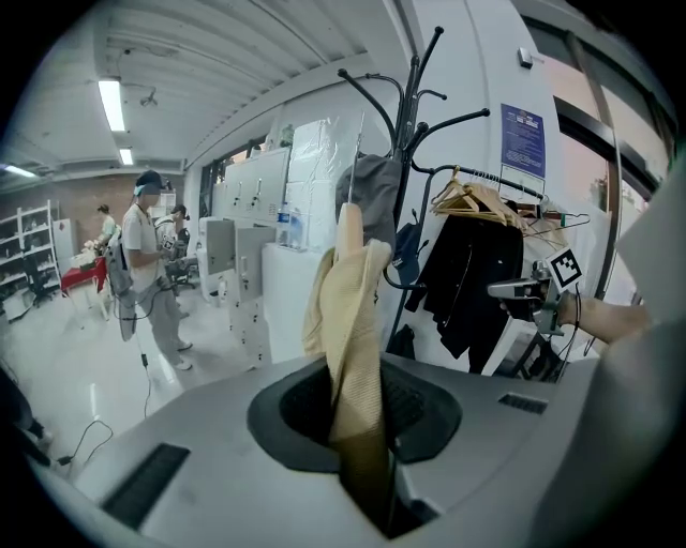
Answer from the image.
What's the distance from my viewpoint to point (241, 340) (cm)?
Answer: The camera is 147.8 centimeters from point (241, 340).
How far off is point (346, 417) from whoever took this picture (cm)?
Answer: Around 7.7 centimeters.
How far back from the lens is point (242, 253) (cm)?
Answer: The camera is 74.7 centimeters from point (242, 253).
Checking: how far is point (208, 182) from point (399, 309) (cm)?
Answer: It's about 461.1 centimeters.
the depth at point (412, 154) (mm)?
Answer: About 328 millimeters.
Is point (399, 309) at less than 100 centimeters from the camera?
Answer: yes
